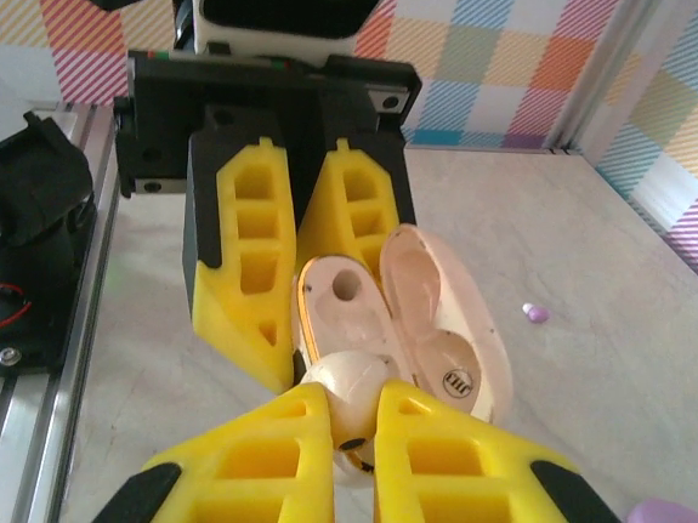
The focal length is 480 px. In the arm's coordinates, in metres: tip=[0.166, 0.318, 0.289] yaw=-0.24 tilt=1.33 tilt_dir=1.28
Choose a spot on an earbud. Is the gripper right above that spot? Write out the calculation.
Earbud: pixel (350, 388)
Where the gripper would land: (354, 413)
Error right in the picture ~ -0.003 m
Error up in the picture ~ -0.001 m
Picture right, in the arm's axes = (cos(yaw), sin(yaw)) = (cos(-0.24), sin(-0.24)) = (0.971, -0.238)
Picture up, in the arm's axes = (-sin(yaw), cos(yaw)) = (0.238, 0.971)
Move = error right * picture right + error up * picture up = -0.003 * (0.971, -0.238) + (-0.001) * (0.238, 0.971) = (-0.003, 0.000) m
Goal = tip + move = (0.166, 0.318) + (-0.003, 0.000) = (0.163, 0.318) m
Length of the move = sqrt((-0.003)**2 + 0.000**2) = 0.003 m
Lined up (within 0.02 m)? 0.003 < 0.02, so yes
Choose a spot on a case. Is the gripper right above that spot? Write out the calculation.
Case: pixel (342, 299)
Where the gripper would land: (354, 413)
Error right in the picture ~ -0.001 m
Error up in the picture ~ 0.035 m
Picture right, in the arm's axes = (cos(yaw), sin(yaw)) = (cos(-0.24), sin(-0.24)) = (0.971, -0.238)
Picture up, in the arm's axes = (-sin(yaw), cos(yaw)) = (0.238, 0.971)
Move = error right * picture right + error up * picture up = -0.001 * (0.971, -0.238) + 0.035 * (0.238, 0.971) = (0.007, 0.034) m
Goal = tip + move = (0.166, 0.318) + (0.007, 0.034) = (0.173, 0.352) m
Length of the move = sqrt(0.007**2 + 0.034**2) = 0.035 m
Lined up (within 0.02 m)? 0.035 >= 0.02, so no
